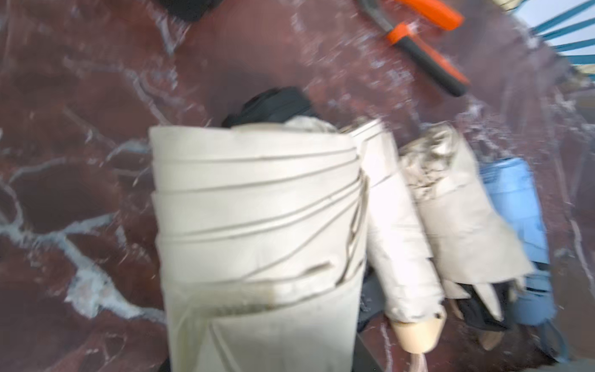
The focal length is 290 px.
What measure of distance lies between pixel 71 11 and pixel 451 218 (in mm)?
307

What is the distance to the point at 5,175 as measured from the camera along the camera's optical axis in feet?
0.44

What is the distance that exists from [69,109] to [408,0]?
350 mm

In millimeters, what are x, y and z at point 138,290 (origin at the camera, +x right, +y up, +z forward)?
(-93, -57, 160)

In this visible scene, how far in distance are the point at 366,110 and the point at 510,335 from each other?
27.3 cm

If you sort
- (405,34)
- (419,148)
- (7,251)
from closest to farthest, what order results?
1. (7,251)
2. (419,148)
3. (405,34)

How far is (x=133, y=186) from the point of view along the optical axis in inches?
6.56

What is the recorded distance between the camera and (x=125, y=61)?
0.575 feet

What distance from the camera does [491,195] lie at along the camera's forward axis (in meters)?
0.32

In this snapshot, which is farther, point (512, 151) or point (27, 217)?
point (512, 151)

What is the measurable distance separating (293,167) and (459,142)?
0.809 feet

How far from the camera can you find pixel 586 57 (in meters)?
0.60

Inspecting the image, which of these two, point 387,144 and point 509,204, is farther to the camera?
point 509,204

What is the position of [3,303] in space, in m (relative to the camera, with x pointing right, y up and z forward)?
(-0.146, -0.055, 0.128)

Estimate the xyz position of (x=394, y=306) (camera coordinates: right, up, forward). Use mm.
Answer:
(70, -83, 223)

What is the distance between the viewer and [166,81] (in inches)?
7.37

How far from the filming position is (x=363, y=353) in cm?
8.3

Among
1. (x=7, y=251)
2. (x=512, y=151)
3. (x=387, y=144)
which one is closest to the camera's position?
(x=7, y=251)

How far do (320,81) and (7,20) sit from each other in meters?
0.22

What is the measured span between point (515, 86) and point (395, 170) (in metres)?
0.36

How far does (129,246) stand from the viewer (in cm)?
16.1

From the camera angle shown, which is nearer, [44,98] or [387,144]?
[44,98]

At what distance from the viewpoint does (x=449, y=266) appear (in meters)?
0.25
